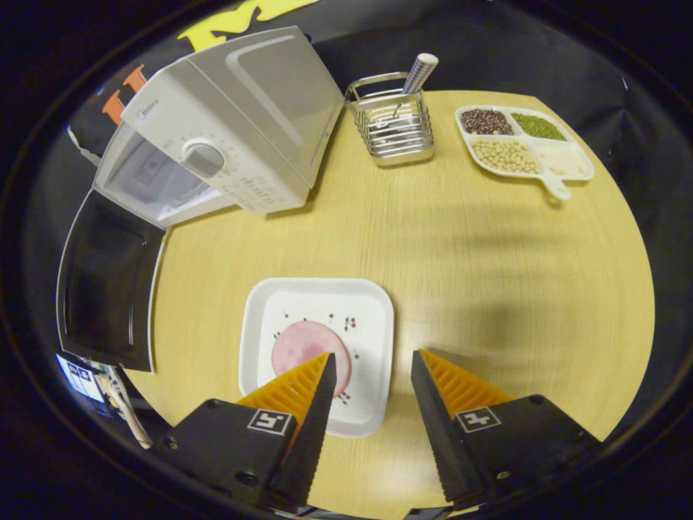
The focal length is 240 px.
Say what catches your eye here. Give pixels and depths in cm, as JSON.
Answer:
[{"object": "wooden table", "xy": [477, 238], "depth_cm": 18.0}, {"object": "white plate", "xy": [372, 318], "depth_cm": 18.6}]

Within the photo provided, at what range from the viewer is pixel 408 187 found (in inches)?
9.00

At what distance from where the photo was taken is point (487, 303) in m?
0.16

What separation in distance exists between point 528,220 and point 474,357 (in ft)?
0.49

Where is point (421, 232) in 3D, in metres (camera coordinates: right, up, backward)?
(0.068, 0.028, -0.203)

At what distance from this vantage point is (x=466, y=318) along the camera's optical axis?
0.522 ft

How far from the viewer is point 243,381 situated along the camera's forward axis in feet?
0.62

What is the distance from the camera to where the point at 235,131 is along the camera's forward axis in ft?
0.49

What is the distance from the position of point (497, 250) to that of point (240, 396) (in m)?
0.32

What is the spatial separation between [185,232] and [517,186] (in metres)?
0.54

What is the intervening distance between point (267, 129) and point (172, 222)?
37.0 cm

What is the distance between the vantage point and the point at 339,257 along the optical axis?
0.735ft

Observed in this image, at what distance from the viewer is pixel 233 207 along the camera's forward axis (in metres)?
0.34

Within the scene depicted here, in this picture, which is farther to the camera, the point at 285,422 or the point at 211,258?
the point at 211,258

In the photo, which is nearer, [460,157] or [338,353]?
[338,353]

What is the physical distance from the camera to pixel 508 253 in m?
0.16

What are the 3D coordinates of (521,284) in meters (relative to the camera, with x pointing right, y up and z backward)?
(0.143, -0.022, -0.150)

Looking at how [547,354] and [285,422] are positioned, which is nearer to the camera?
[285,422]
